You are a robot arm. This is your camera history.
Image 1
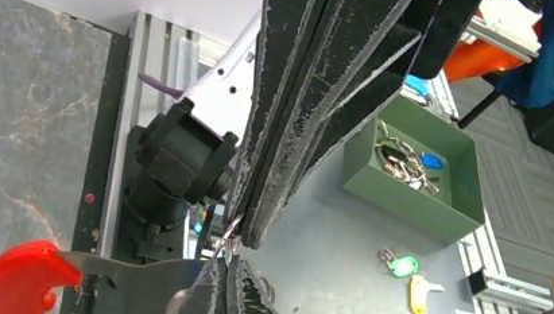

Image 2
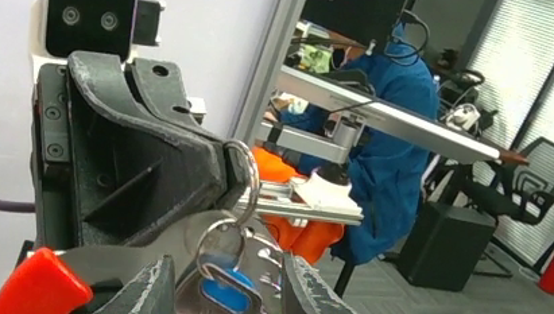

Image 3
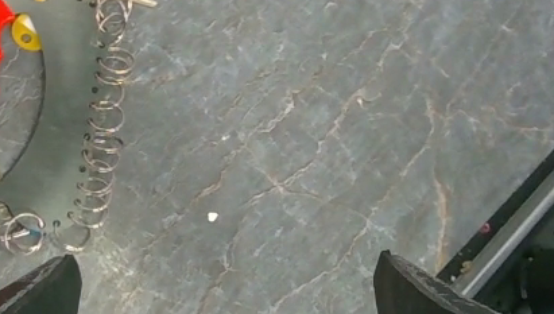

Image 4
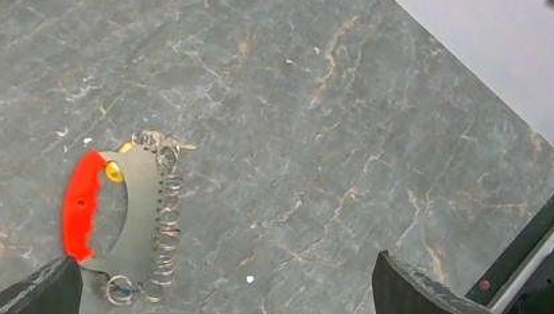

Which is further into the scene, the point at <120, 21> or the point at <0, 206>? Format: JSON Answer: {"result": "point at <120, 21>"}
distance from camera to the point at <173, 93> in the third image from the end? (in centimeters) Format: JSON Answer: {"result_cm": 24.8}
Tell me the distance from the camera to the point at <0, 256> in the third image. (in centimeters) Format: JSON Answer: {"result_cm": 31.3}
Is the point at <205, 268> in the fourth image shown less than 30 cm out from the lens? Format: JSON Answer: {"result": false}
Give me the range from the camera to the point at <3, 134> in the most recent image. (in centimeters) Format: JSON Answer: {"result_cm": 52.3}
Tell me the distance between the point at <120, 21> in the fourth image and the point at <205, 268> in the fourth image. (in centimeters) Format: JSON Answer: {"result_cm": 30.3}
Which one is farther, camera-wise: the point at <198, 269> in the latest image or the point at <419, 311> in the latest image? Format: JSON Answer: {"result": "point at <198, 269> in the latest image"}
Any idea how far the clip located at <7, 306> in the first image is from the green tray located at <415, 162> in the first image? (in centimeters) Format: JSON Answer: {"result_cm": 77.5}
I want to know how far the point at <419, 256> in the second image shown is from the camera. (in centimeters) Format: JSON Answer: {"result_cm": 317.3}
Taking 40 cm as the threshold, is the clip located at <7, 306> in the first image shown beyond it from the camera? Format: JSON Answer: {"result": false}
